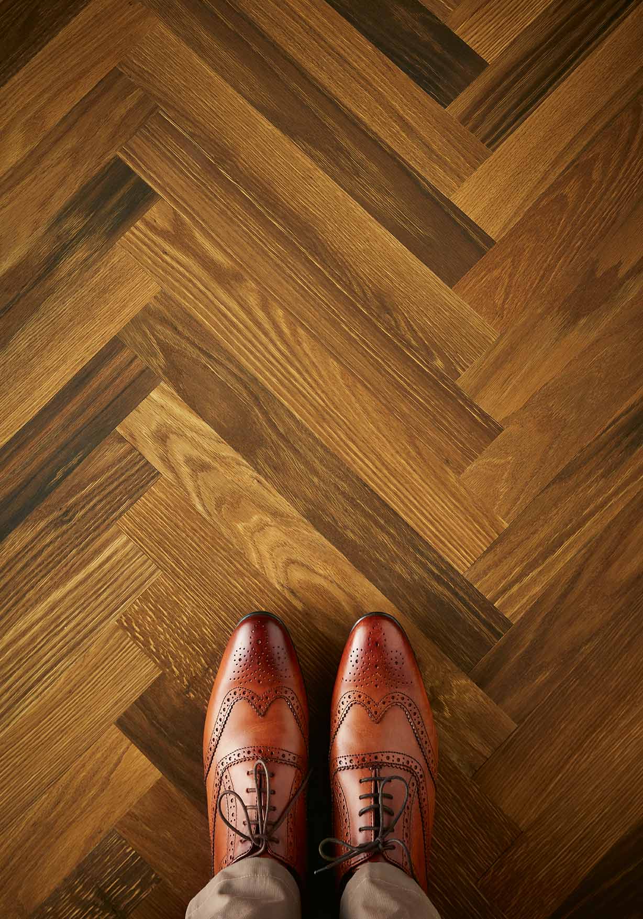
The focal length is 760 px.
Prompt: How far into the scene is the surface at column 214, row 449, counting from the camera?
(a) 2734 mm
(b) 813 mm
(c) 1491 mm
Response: (b)

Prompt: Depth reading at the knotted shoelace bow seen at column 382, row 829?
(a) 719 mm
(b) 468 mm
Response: (a)

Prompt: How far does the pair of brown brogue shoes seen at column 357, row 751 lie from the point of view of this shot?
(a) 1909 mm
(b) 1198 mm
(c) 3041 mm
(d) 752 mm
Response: (d)

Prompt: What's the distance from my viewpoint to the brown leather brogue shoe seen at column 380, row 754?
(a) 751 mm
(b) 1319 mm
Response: (a)

